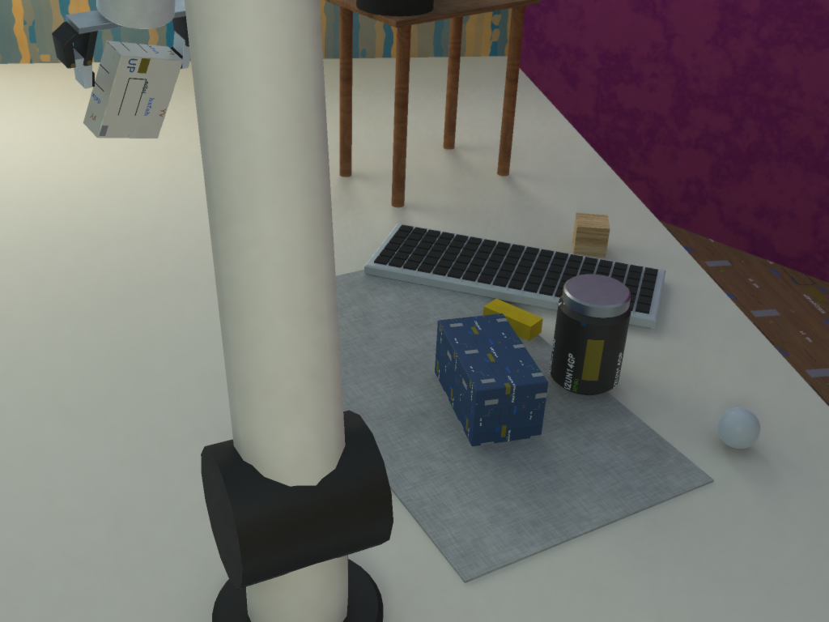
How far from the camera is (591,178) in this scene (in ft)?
4.959

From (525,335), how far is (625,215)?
0.391 meters

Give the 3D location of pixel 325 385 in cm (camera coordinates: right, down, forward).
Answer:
(-5.5, 4.6, 59.7)

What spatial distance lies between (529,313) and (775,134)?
2376 millimetres

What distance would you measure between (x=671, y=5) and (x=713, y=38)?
187 mm

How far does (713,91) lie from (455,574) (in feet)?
9.245

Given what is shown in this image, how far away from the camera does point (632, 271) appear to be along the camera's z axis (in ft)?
3.983

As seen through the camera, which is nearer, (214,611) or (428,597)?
(214,611)

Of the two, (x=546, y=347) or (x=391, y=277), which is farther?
(x=391, y=277)

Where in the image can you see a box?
(132, 91)

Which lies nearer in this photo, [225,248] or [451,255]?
[225,248]

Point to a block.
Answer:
[516, 317]

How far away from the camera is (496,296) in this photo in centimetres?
116.9

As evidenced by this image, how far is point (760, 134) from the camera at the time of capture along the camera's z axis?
319.9 cm

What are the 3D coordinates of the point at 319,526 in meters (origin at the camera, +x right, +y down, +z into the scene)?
(-0.060, 0.137, 0.617)

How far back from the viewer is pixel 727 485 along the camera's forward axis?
899mm

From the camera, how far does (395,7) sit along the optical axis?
49.37 inches

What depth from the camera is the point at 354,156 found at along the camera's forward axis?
1.550 meters

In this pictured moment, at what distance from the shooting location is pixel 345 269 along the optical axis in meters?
1.228
